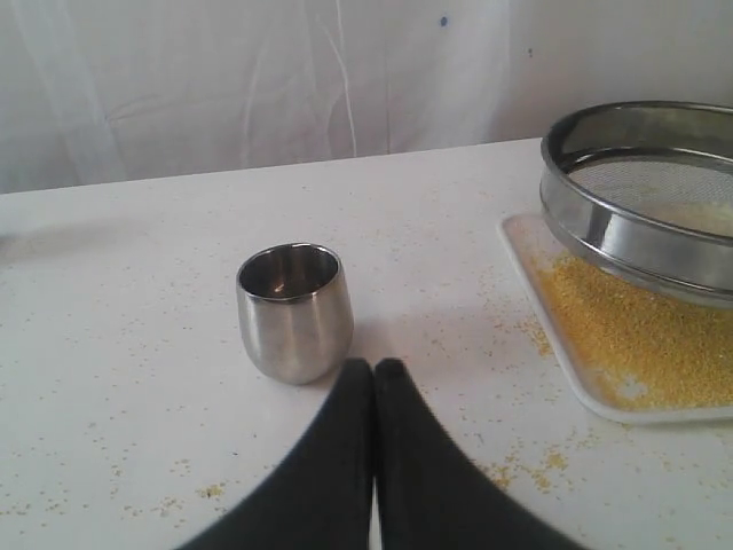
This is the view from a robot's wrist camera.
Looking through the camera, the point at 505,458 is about 31.7 centimeters away.
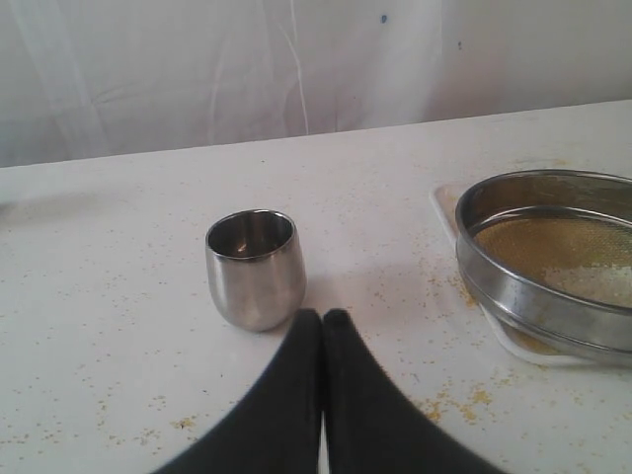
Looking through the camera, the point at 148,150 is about 81.0 centimeters away.
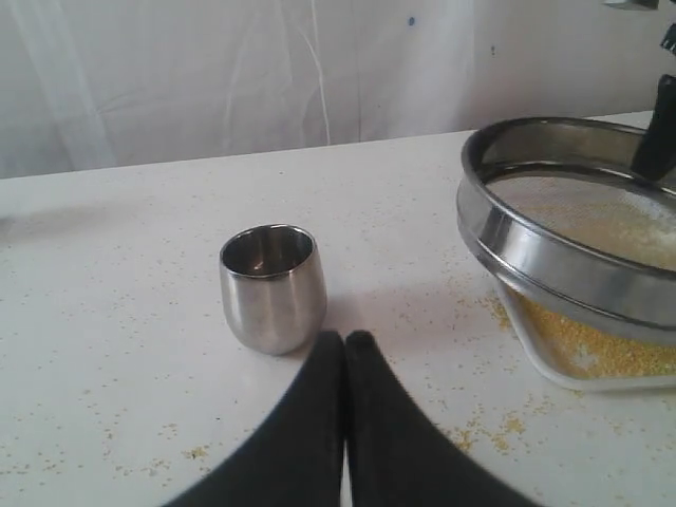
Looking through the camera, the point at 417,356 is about 36.6 centimeters away.
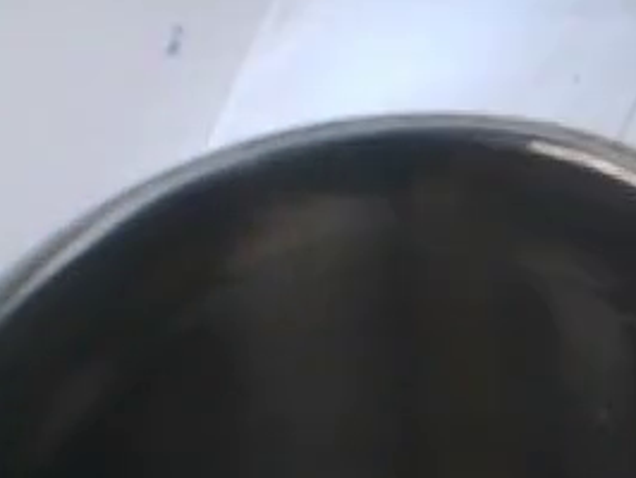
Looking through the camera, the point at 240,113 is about 48.9 centimeters away.
